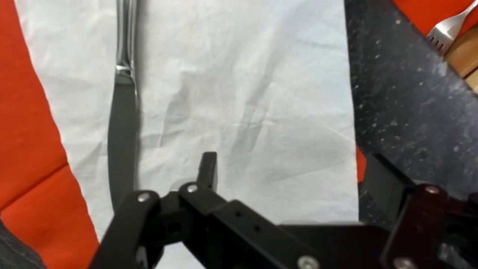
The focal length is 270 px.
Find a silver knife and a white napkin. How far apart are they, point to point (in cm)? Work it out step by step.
Silver knife: pixel (125, 114), depth ≈ 18.9 cm
White napkin: pixel (243, 60), depth ≈ 17.5 cm
Gap in the image plane ≈ 8.8 cm
Depth gap = 18.9 − 17.5 = 1.4 cm
Distance = √(gap in the image plane² + depth gap²) = √(8.8² + 1.4²) = 8.9 cm
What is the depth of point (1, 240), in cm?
23.1
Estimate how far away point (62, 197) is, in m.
0.214
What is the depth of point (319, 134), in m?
0.182
